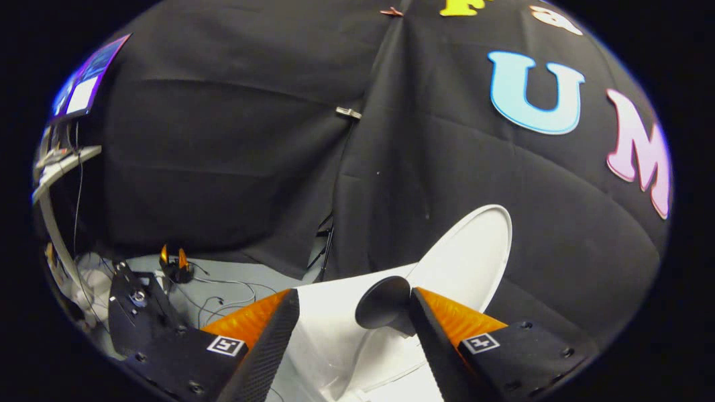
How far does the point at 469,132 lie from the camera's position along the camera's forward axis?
0.616 m

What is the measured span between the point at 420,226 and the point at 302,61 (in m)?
0.853

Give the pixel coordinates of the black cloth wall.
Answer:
[243, 144]

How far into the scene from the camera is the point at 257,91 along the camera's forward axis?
2.186 feet

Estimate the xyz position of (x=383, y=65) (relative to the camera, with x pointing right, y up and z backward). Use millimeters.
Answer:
(111, 671, -773)

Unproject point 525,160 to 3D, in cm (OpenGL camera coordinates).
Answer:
(47.5, 13.7, -48.0)

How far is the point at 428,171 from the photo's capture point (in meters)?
0.757

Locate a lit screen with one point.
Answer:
(88, 77)

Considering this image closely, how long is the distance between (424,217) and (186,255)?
132.5 cm

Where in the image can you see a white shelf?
[65,164]

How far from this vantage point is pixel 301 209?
3.590ft

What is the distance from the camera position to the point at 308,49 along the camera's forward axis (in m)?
0.626

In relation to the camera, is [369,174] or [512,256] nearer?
[512,256]

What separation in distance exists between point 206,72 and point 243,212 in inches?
29.72

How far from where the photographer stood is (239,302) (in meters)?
0.878

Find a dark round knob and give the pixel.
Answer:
(383, 302)

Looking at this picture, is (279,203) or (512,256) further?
(279,203)

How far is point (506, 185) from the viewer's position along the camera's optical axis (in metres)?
0.534

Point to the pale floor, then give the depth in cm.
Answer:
[237,274], 107.5 cm

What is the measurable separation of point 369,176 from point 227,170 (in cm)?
62.5

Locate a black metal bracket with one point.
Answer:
(135, 305)

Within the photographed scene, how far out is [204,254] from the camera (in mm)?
1048

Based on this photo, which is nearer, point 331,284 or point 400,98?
point 331,284
